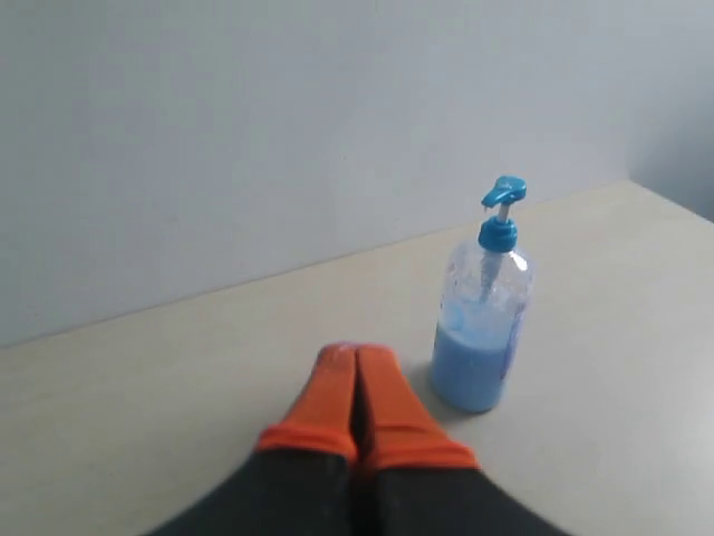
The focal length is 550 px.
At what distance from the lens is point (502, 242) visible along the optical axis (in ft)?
1.68

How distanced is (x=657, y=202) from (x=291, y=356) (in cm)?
74.1

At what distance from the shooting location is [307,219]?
0.77 meters

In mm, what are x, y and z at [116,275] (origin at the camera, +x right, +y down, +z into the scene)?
(-291, 39, 674)

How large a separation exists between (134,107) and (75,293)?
0.24 m

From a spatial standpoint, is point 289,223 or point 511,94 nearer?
point 289,223

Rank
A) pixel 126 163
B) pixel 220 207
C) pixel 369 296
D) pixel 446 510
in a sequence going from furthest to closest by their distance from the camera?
1. pixel 369 296
2. pixel 220 207
3. pixel 126 163
4. pixel 446 510

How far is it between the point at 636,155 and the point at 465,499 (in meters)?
1.14

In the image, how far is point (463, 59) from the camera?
75.2 centimetres

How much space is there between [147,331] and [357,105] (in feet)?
1.28

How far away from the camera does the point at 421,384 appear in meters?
0.62

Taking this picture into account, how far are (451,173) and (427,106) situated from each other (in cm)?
12.8

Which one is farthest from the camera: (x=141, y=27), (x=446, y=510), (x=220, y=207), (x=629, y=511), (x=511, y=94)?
(x=511, y=94)

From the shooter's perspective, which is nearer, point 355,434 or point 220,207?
point 355,434

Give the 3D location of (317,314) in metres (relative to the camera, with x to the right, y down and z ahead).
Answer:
(-0.049, 0.093, 0.719)

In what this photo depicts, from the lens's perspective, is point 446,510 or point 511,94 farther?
point 511,94

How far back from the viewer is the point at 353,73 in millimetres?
684

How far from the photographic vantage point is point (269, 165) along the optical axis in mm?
695

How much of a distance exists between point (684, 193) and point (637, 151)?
25.7cm

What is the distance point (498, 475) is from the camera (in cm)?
53.4

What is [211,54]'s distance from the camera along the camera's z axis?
59.5 centimetres

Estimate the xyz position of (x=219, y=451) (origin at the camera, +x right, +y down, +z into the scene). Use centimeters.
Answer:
(-13.4, 20.6, 54.7)

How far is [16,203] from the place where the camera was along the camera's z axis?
58.1cm
